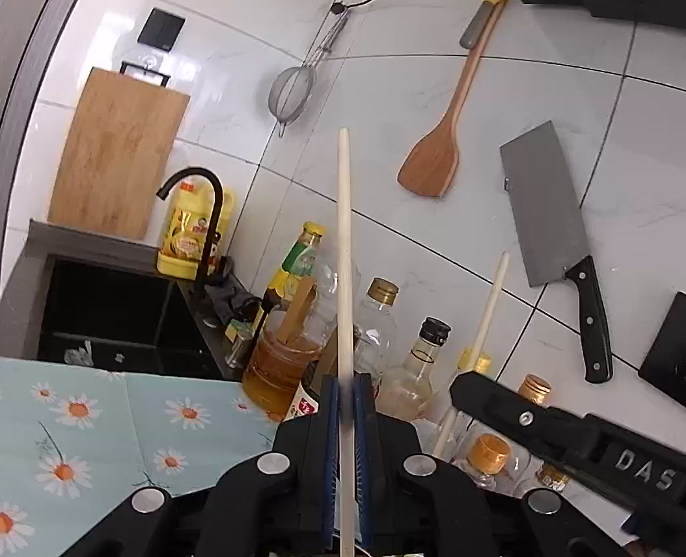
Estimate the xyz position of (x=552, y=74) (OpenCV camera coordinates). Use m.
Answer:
(0.264, -0.261, 0.412)

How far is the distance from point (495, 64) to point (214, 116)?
0.662 metres

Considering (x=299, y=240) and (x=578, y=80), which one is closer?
(x=578, y=80)

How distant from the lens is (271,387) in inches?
22.57

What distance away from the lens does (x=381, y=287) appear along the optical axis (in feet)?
1.583

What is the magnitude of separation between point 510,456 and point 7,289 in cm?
78.3

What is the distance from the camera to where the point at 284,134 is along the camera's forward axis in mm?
924

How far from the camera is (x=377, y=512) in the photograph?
0.229ft

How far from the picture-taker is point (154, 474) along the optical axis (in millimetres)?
364

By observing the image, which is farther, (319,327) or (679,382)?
(319,327)

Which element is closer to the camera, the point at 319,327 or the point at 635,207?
the point at 635,207

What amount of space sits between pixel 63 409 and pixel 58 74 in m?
0.715

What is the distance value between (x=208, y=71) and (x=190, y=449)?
80.4 cm

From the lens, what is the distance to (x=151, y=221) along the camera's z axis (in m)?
0.887

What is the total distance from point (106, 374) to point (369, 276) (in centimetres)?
41.5

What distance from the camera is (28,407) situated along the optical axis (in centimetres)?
34.3

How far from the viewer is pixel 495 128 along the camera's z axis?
474 millimetres

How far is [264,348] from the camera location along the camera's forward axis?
576mm

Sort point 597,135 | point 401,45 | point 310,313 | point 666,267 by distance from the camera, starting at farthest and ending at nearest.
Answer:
point 401,45 → point 310,313 → point 597,135 → point 666,267

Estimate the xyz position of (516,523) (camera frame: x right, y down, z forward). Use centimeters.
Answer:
(3.5, 4.9, 6.4)

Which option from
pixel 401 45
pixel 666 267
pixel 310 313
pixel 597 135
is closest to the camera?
pixel 666 267

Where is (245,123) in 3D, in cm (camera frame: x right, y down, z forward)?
(-24.3, -38.5, 92.7)

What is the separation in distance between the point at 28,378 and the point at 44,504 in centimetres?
19.6
